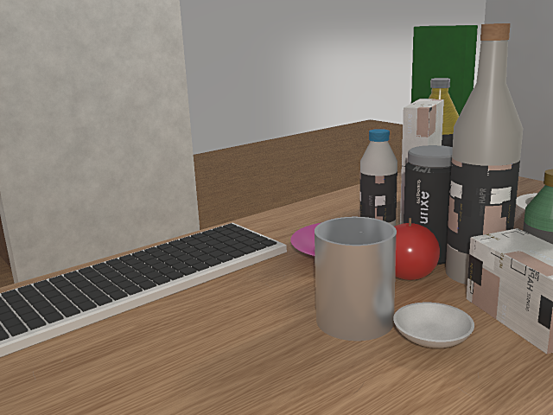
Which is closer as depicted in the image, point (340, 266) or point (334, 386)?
point (334, 386)

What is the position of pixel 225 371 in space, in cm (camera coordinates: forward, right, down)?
(54.7, -4.8, 15.6)

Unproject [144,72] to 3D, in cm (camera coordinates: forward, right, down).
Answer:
(200.4, -46.0, -47.2)

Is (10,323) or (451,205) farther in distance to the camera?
(451,205)

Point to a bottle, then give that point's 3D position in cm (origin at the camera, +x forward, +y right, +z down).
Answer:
[484, 156], at (64.3, 23.3, -5.8)

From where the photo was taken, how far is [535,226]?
0.631m

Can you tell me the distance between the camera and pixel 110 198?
203.1 centimetres

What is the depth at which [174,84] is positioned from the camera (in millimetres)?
2086

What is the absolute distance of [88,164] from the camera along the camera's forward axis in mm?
1955

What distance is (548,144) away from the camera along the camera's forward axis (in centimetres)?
122.3

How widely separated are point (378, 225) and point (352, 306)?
98 mm

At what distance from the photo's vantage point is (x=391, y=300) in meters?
0.595

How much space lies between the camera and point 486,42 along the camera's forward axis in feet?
2.067

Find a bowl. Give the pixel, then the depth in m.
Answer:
(434, 324), 0.605 m

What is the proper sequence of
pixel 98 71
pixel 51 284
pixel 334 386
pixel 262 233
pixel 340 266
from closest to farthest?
1. pixel 334 386
2. pixel 340 266
3. pixel 51 284
4. pixel 262 233
5. pixel 98 71

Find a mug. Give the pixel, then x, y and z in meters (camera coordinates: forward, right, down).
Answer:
(355,277), at (0.566, 0.078, 0.070)

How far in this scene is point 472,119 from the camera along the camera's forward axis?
0.645 meters

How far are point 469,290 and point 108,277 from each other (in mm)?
436

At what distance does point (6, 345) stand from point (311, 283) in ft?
1.146

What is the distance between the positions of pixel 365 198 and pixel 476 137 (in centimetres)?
25.0
